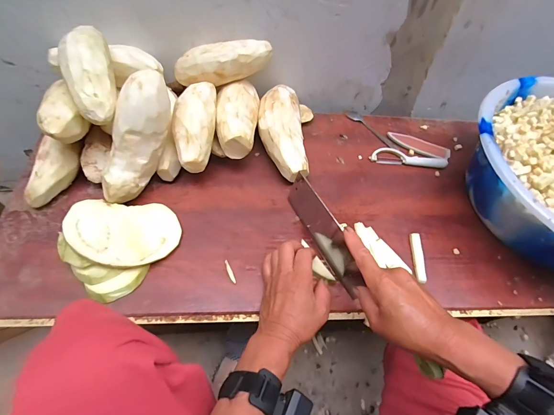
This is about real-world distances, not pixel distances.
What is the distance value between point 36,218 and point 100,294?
168 mm

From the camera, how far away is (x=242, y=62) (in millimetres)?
495

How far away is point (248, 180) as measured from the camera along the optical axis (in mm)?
523

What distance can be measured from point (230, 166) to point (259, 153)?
6.0 cm

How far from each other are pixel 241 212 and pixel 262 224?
3.9 cm

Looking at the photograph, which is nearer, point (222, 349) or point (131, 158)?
point (131, 158)

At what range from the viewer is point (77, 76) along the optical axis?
39.5 centimetres

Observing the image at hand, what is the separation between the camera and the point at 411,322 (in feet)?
1.00

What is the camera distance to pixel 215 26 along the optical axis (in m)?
0.50

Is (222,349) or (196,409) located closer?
(196,409)

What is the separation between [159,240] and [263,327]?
0.19m

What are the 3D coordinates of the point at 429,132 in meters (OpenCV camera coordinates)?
(0.309, -0.152, 0.633)

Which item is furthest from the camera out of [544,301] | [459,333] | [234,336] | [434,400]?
[234,336]

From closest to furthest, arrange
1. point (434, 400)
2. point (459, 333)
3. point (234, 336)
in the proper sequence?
point (459, 333), point (434, 400), point (234, 336)

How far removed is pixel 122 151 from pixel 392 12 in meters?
0.48

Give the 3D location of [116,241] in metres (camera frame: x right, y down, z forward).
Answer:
(-0.208, 0.044, 0.406)

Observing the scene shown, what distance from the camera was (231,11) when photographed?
0.49m

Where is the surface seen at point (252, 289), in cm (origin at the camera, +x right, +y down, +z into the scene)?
(-3.3, 11.3, 43.2)

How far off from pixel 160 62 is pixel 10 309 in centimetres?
41.0

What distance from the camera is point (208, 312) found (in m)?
0.41

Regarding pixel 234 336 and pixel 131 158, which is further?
pixel 234 336

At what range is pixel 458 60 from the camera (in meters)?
0.60

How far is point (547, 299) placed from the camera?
0.47 m
